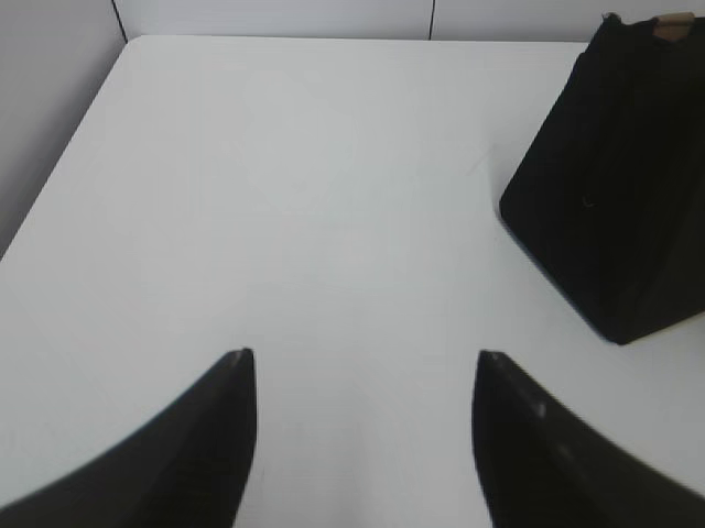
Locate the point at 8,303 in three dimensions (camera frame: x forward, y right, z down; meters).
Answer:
(0.399, -0.254, 0.040)

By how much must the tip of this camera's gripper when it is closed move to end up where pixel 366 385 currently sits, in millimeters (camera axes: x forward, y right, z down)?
(241, 5, 59)

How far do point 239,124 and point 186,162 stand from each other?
0.075 meters

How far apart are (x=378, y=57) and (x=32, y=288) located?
45.1 cm

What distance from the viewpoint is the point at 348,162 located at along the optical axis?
0.521 metres

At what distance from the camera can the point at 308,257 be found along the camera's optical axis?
1.430ft

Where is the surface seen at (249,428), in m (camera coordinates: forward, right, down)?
(0.113, -0.022, 0.037)

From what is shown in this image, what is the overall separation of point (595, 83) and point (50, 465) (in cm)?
39.6

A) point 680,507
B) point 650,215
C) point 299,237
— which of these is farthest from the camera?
point 299,237

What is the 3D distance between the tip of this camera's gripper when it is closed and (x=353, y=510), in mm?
220

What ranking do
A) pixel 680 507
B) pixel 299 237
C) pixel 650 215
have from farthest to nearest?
pixel 299 237, pixel 650 215, pixel 680 507

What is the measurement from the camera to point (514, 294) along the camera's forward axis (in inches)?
16.38

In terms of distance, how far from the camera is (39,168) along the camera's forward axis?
52.4 centimetres

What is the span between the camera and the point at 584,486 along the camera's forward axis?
0.070 meters

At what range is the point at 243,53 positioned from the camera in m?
0.656

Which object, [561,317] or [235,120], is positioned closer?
[561,317]

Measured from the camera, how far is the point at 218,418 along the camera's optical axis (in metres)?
0.093

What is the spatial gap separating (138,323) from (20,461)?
107mm

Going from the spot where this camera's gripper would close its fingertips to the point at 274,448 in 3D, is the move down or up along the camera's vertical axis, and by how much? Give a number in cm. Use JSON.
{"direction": "down", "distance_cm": 8.9}

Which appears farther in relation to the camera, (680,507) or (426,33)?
(426,33)

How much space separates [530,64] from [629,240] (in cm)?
38.3

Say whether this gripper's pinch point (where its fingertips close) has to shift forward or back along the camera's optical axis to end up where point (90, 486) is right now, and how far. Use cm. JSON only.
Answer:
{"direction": "back", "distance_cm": 5.0}

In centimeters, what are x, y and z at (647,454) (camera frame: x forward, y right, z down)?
(33.4, 17.8, 12.6)

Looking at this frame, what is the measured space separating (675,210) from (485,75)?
0.377 metres

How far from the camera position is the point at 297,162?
0.519 m

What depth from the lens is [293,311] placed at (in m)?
0.399
